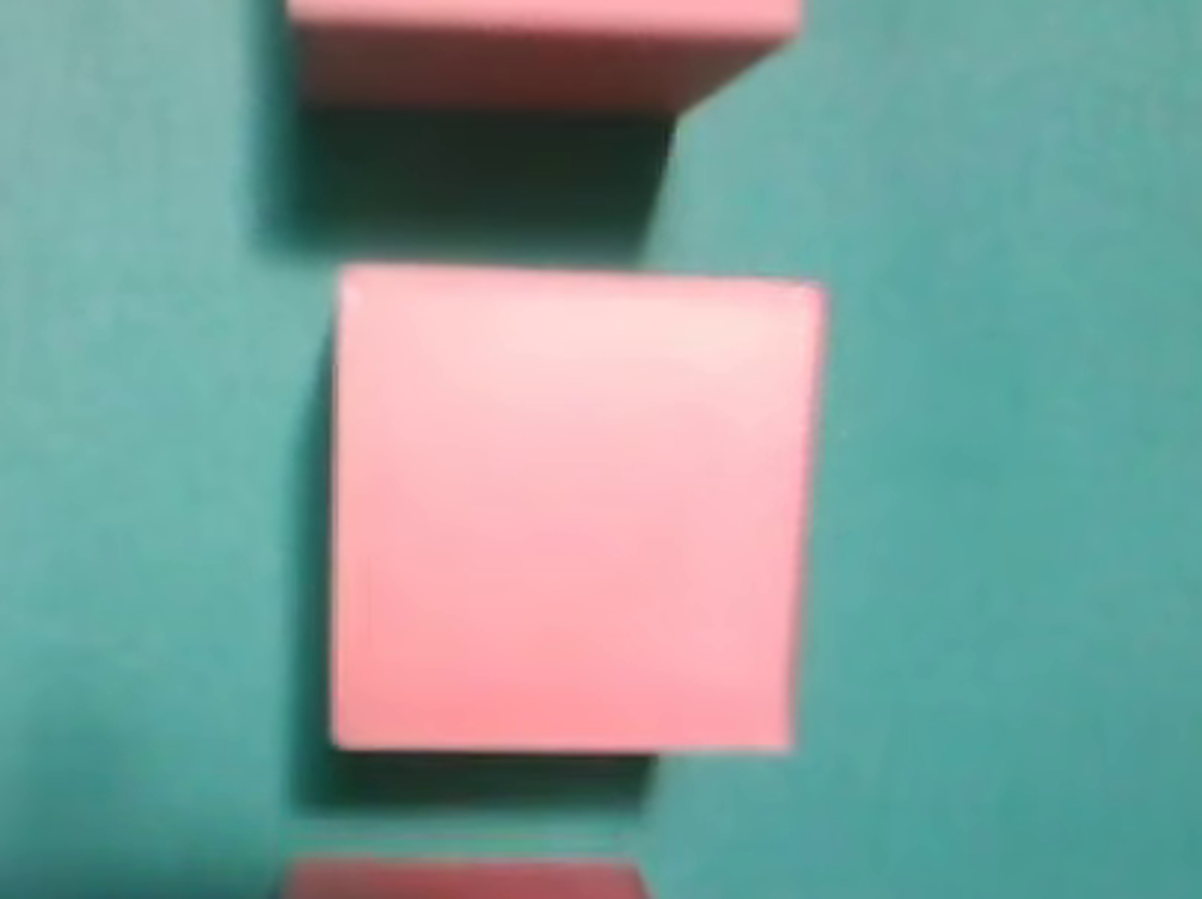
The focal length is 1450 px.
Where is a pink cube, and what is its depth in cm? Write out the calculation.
Location: (571, 482)
Edges: (565, 750), (582, 273)
Size in the image = sqrt((582 - 565)**2 + (750 - 273)**2) = 477 px
Physical size ~ 3.0 cm
Depth = focal length * physical size / size in the image = 1450 * 3.0 / 477 = 9.1 cm
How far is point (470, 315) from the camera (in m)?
0.088
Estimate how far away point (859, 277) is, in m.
0.119
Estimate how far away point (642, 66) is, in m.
0.098
